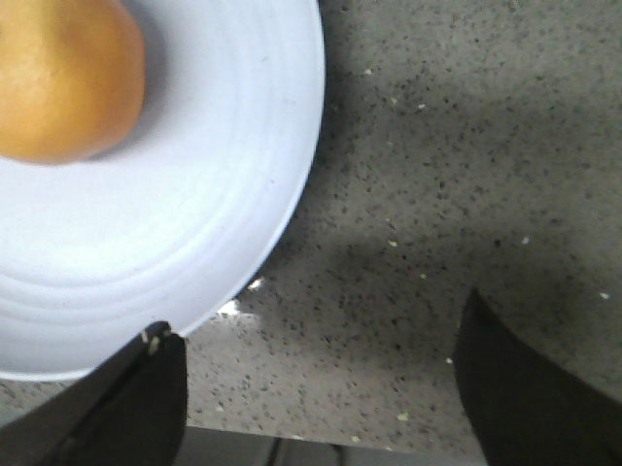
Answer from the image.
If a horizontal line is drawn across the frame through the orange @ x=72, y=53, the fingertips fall below it.
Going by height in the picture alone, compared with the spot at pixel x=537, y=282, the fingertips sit lower.
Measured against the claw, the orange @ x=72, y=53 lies left.
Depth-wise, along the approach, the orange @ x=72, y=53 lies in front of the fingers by 2.7 inches.
